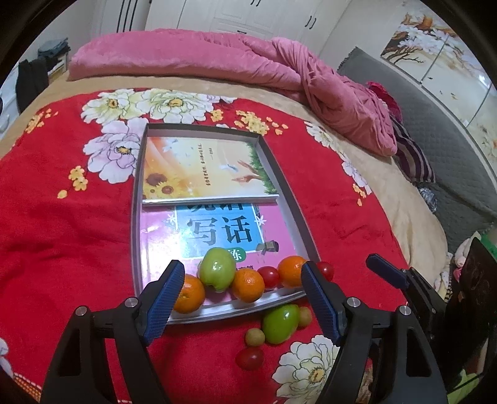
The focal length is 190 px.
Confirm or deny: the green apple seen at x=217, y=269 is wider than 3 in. No.
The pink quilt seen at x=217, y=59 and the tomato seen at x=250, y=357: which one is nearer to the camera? The tomato.
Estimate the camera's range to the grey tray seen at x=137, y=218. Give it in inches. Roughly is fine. 8 in.
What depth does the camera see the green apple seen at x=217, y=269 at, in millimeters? 180 mm.
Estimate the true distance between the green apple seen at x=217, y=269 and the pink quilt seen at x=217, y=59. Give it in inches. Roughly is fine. 26 in.
